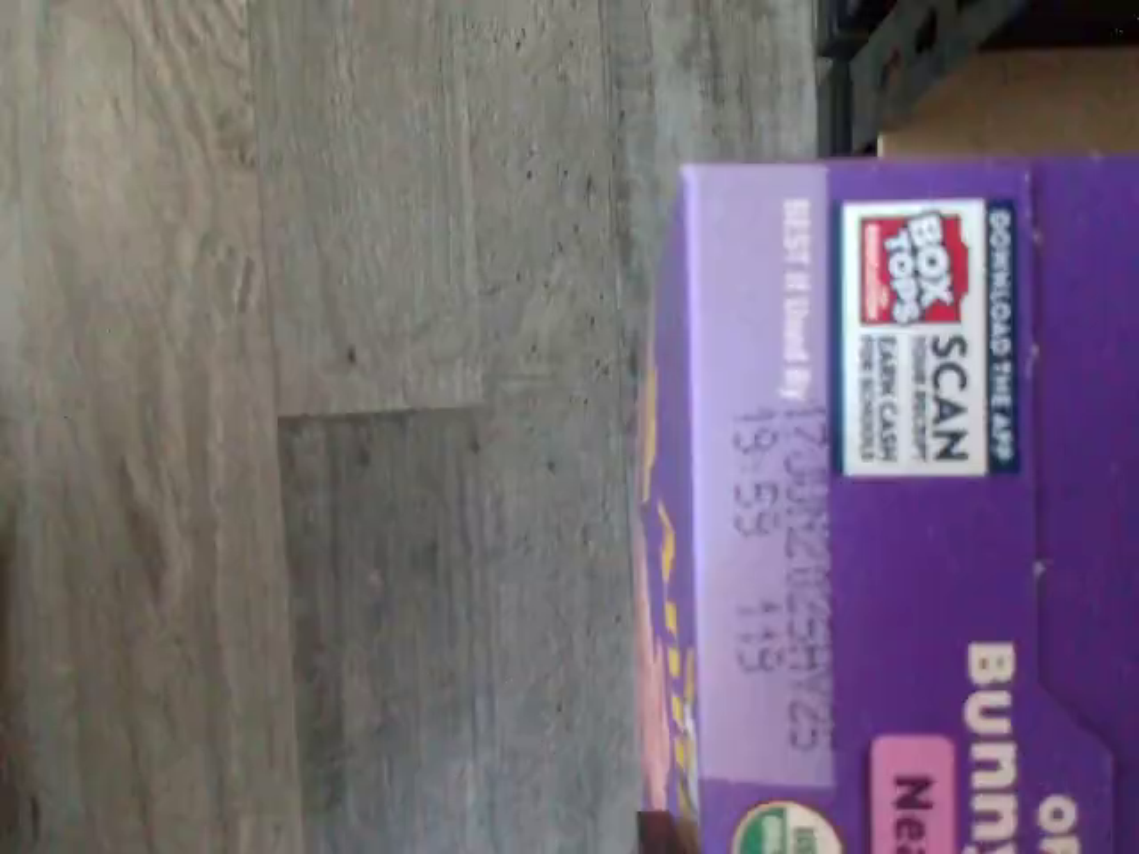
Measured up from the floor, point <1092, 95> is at 78 mm.
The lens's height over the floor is 442 mm.
